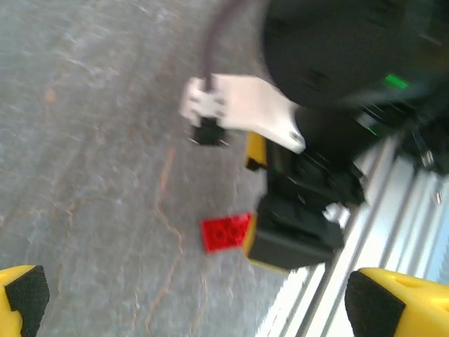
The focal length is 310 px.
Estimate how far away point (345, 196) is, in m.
0.189
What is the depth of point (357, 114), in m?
0.170
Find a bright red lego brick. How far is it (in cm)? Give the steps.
Pixel: (223, 234)
Endpoints: (225, 218), (230, 248)
Apparent size = √((230 − 225)² + (248 − 218)²) = 30 px
Real size ≈ 3.0 cm
Depth = focal length × real size / apparent size = 310 × 3.0 / 30 = 31.0 cm
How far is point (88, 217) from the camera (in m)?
0.330
